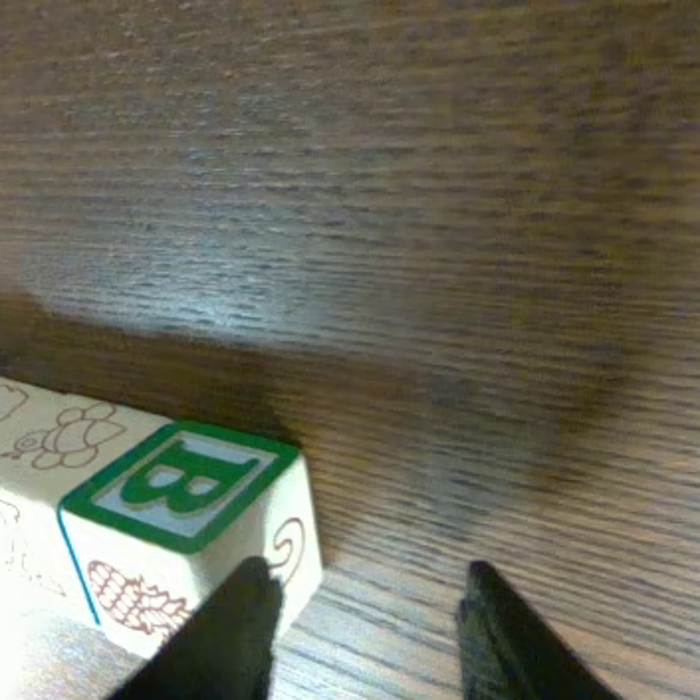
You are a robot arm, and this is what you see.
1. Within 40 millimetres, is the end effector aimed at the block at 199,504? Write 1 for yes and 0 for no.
1
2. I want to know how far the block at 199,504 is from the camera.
103 millimetres
